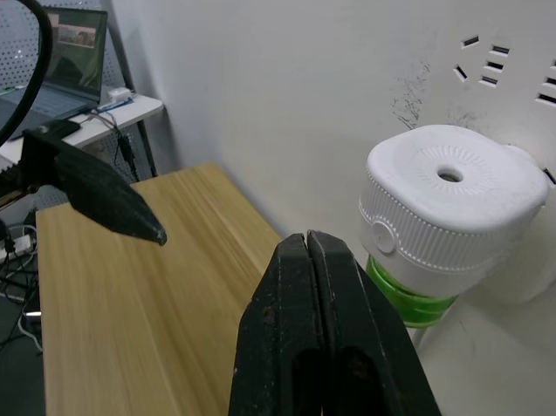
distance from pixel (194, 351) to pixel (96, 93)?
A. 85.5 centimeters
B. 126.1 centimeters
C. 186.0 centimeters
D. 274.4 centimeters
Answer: A. 85.5 centimeters
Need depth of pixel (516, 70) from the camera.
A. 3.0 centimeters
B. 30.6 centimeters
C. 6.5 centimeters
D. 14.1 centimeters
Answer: D. 14.1 centimeters
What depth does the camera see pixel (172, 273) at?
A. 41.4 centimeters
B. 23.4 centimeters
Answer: A. 41.4 centimeters
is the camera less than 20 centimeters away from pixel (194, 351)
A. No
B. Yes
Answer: A. No
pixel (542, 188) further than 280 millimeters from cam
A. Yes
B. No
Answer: B. No
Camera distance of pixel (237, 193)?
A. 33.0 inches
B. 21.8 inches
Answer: B. 21.8 inches
